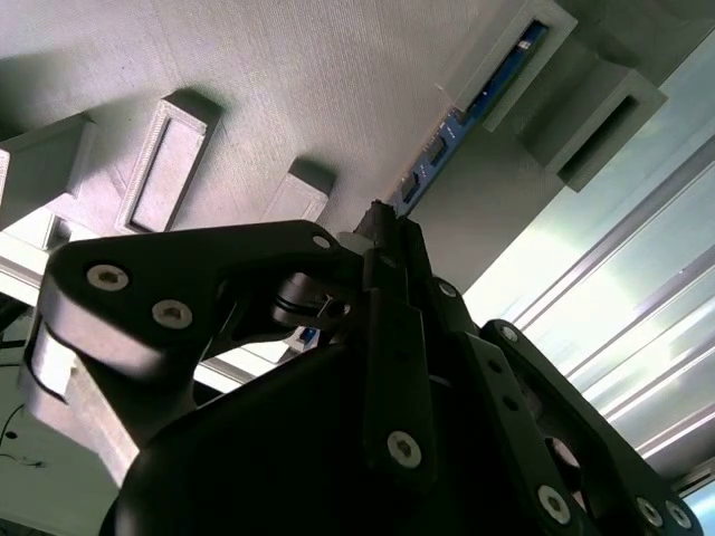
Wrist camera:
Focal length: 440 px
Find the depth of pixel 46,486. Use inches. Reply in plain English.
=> Pixel 46,486 is at a depth of 63.5 inches.
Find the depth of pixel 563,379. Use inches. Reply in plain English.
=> Pixel 563,379 is at a depth of 4.4 inches.
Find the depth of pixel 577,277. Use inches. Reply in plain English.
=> Pixel 577,277 is at a depth of 7.5 inches.
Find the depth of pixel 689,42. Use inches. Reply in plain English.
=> Pixel 689,42 is at a depth of 5.5 inches.
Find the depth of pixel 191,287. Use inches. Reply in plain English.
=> Pixel 191,287 is at a depth of 3.2 inches.
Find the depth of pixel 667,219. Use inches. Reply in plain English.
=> Pixel 667,219 is at a depth of 6.9 inches.
